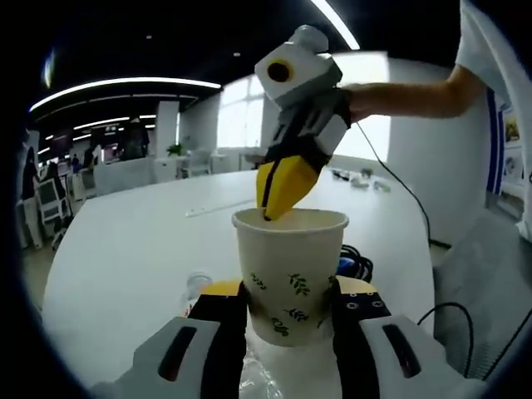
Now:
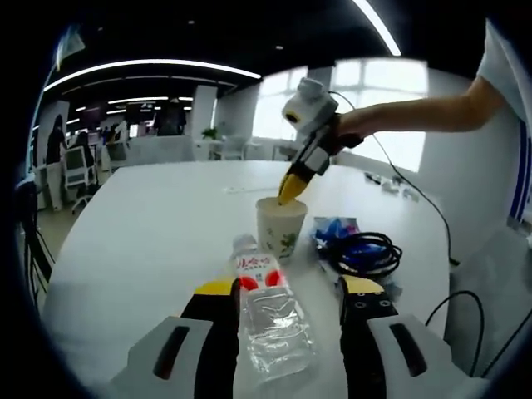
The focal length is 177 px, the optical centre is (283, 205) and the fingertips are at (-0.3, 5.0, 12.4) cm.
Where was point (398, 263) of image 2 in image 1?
[370, 274]
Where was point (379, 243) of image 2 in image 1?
[349, 256]
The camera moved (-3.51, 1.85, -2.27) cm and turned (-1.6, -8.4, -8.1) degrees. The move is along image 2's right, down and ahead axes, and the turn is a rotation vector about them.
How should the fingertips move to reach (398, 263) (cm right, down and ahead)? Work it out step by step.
Same point in image 1: (370, 274)
Lens distortion: large, but it has little effect on this depth
Without the rotation = (370, 274) rotated by (1.6, 8.4, 8.1) degrees = (392, 288)
Disparity in y = 288 - 263 = 25 px
Pixels from centre = 288 - 205 = 83 px
Depth = (focal length · move down - pixels from centre · move ahead) / disparity = (177 · 1.85 - 83 · (-2.27)) / 25 = (327.45 - (-188.41)) / 25 = 515.86 / 25 = 20.6 cm
Right of the camera ≈ 16.6 cm
Down from the camera ≈ 8.3 cm
From the fingertips = (right, down, depth) - fingertips = (16.6, 8.3, 20.6) - (-0.3, 5.0, 12.4) = (16.9, 3.3, 8.2) cm
Between the fingers? no
